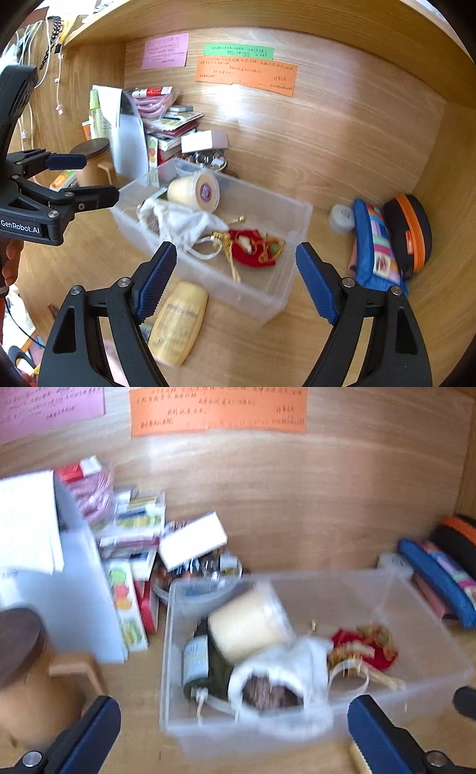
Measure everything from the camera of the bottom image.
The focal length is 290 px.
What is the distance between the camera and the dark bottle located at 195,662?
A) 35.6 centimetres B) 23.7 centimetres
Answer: B) 23.7 centimetres
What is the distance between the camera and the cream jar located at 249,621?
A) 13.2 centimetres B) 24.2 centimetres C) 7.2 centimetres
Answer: B) 24.2 centimetres
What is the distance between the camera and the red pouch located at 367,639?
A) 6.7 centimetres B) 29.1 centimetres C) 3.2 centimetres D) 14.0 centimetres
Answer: B) 29.1 centimetres
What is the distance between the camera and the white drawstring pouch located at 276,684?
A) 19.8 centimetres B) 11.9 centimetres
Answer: A) 19.8 centimetres
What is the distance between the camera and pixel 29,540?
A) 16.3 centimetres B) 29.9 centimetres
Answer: A) 16.3 centimetres
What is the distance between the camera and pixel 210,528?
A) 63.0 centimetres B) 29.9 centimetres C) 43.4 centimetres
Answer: B) 29.9 centimetres
